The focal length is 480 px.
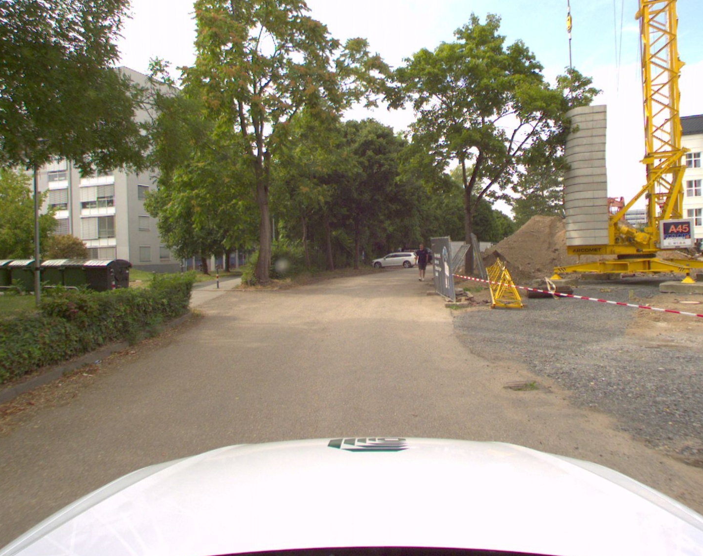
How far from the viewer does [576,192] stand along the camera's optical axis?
56.8ft

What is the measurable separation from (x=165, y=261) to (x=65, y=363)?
47.8 metres

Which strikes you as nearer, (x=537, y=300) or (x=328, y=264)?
(x=537, y=300)

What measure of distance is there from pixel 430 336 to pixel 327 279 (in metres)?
17.0

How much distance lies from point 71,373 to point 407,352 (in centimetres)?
460

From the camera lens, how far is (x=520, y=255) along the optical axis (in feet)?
98.6

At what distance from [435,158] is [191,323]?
13416 millimetres

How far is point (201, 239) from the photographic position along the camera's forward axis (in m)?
33.5

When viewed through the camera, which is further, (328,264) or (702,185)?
(702,185)

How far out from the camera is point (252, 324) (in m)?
10.6

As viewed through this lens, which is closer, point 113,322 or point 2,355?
point 2,355

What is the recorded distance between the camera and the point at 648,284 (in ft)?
54.9

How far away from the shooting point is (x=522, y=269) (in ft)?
82.6

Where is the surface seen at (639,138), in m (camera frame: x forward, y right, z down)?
(17.23, 10.73, -5.09)

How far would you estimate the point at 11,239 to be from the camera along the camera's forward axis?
3446cm

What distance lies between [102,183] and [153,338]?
45.3 metres

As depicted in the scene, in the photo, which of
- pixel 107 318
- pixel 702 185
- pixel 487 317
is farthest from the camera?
pixel 702 185

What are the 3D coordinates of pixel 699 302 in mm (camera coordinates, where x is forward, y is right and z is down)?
(11948, 8855, 609)

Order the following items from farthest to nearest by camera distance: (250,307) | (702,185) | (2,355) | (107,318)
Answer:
(702,185) → (250,307) → (107,318) → (2,355)

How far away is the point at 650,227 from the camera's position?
17216mm

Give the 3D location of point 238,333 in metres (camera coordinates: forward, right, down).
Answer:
(9.36, -2.17, 1.06)

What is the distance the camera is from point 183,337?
350 inches

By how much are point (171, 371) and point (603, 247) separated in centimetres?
1668
